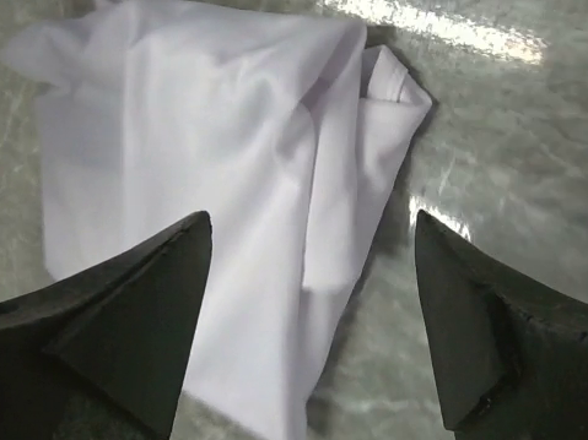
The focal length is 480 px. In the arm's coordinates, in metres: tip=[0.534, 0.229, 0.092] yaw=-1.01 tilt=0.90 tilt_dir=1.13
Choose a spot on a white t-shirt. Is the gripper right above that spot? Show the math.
White t-shirt: at (262, 120)
Spot straight below the gripper: (415, 185)
Error right in the image ≈ -0.060 m
Error up in the image ≈ 0.027 m
Image right, in the arm's axes = (cos(yaw), sin(yaw)) = (cos(-1.01), sin(-1.01)) = (0.532, -0.847)
Image up, in the arm's axes = (-sin(yaw), cos(yaw)) = (0.847, 0.532)
Move = error right × image right + error up × image up = -0.060 × (0.532, -0.847) + 0.027 × (0.847, 0.532) = (-0.009, 0.065) m
New position = tip + move = (0.534, 0.229) + (-0.009, 0.065) = (0.525, 0.294) m
Distance to move = √((-0.009)² + 0.065²) = 0.066 m
Lined up (within 0.02 m)? 0.066 ≥ 0.02, so no
